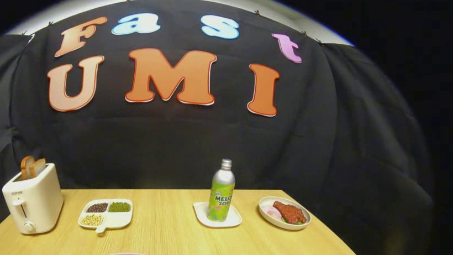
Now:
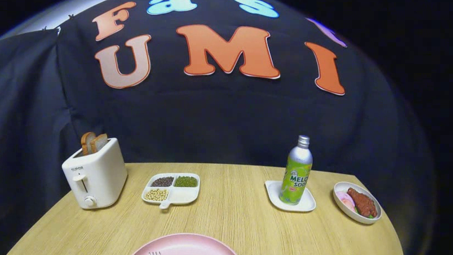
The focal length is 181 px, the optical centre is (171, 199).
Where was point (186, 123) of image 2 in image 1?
[119, 150]
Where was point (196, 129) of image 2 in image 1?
[129, 156]
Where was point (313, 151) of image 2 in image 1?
[236, 172]
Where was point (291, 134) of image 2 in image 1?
[217, 158]
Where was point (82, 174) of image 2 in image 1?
[21, 199]
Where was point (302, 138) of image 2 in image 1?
[225, 161]
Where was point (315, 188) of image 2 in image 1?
[241, 205]
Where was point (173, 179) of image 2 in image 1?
[107, 205]
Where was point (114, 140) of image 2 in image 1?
[52, 166]
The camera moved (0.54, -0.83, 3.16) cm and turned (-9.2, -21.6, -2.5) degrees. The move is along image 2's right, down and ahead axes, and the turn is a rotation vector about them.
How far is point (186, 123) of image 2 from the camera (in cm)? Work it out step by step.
Same point in image 1: (119, 150)
Lens distortion: too large to triangulate
Depth ≈ 65.2 cm
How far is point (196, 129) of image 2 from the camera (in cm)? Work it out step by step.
Same point in image 1: (129, 156)
Lens distortion: too large to triangulate
Depth ≈ 65.5 cm
